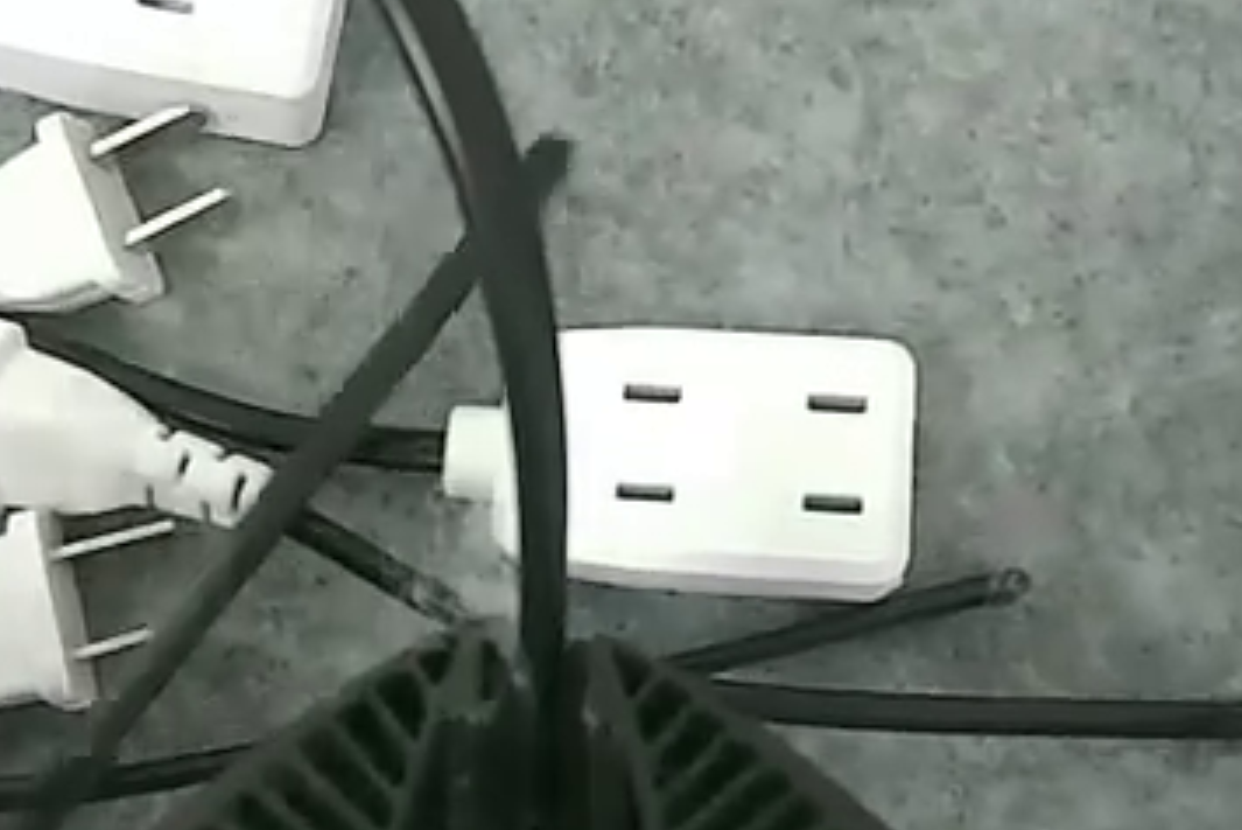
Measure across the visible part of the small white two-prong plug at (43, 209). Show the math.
Actual size ≈ 2.4 cm
Opposite edges: (39, 121), (49, 310)
Size in the image = √((49 - 39)² + (310 - 121)²) = 189 px
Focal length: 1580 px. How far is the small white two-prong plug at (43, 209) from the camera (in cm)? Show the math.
Depth = focal length × actual size / size in the image = 1580 × 2.4 / 189 = 20.1 cm
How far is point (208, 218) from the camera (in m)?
0.212
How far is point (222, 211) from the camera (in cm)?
21.2
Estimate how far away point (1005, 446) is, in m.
0.205
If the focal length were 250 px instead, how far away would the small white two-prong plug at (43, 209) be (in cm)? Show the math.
Depth = focal length × actual size / size in the image = 250 × 2.4 / 189 = 3.2 cm
